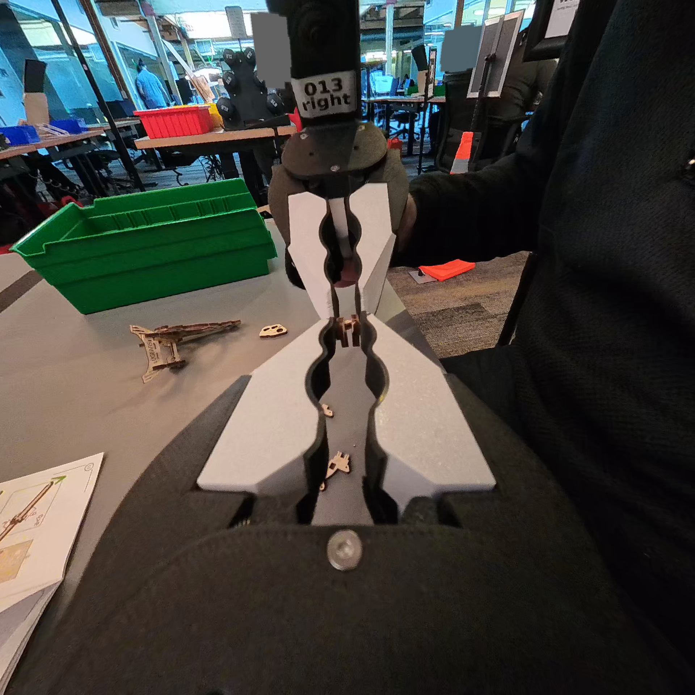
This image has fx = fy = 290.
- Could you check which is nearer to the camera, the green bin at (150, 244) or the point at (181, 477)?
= point at (181, 477)
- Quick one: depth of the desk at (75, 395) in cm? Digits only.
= 29.5
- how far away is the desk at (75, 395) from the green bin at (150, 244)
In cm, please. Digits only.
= 19.9
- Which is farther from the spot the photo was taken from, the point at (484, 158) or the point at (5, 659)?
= point at (484, 158)
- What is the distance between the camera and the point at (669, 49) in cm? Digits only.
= 13.5
